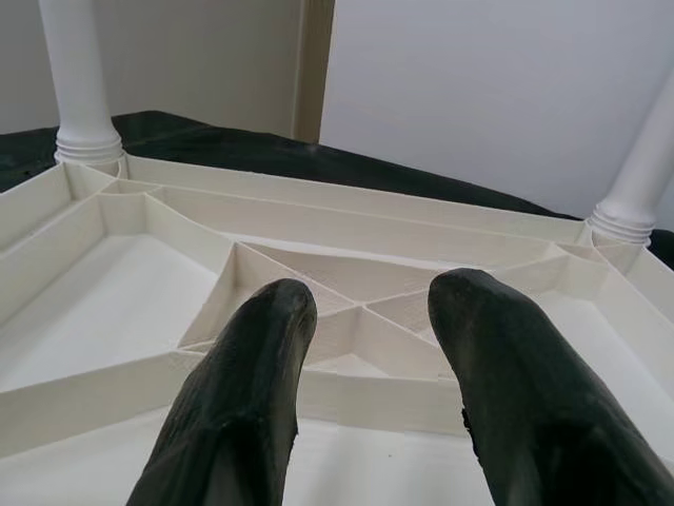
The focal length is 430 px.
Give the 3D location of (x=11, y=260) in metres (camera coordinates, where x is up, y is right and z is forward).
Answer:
(-0.008, -0.172, 0.223)

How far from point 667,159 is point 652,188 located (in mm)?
27

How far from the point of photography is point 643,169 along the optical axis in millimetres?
383

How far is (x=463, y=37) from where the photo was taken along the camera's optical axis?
457 millimetres

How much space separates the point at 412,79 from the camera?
494 millimetres

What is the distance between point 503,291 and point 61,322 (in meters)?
0.222

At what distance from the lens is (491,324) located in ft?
0.242

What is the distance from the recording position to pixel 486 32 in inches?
17.54

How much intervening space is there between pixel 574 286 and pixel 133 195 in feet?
1.082

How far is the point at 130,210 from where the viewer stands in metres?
0.285

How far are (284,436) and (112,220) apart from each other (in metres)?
0.262

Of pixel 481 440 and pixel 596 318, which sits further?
pixel 596 318

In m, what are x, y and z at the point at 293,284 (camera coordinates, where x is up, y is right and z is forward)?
(-0.008, -0.009, 0.090)

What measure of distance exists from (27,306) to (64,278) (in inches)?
1.02

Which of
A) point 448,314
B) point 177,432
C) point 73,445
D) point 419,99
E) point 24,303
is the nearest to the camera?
point 177,432

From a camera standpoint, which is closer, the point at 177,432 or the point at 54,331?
the point at 177,432

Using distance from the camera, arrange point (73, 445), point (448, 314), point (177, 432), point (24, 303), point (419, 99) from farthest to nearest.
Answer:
point (419, 99)
point (24, 303)
point (73, 445)
point (448, 314)
point (177, 432)

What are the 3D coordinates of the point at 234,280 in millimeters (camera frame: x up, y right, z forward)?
(-20, -59, 246)

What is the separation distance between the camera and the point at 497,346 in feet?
0.232

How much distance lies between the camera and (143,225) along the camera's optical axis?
29.0cm

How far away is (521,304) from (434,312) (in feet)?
0.090

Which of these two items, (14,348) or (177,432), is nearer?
(177,432)

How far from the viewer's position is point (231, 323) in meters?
0.077
